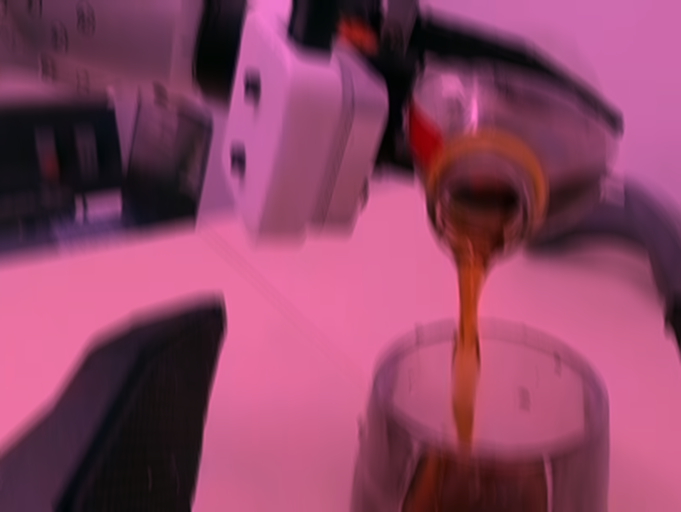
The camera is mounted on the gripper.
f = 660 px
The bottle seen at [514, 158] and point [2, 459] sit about 13.2 cm from each other.
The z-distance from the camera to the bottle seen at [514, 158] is 16.2 cm.
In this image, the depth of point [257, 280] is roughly 58.7 cm.
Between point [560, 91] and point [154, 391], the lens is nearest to point [154, 391].
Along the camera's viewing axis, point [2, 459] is 6.3 cm out.
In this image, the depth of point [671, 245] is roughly 51.6 cm.
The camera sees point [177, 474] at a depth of 8.0 cm.
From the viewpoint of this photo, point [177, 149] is 92.5 cm away.
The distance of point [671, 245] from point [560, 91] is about 38.6 cm.
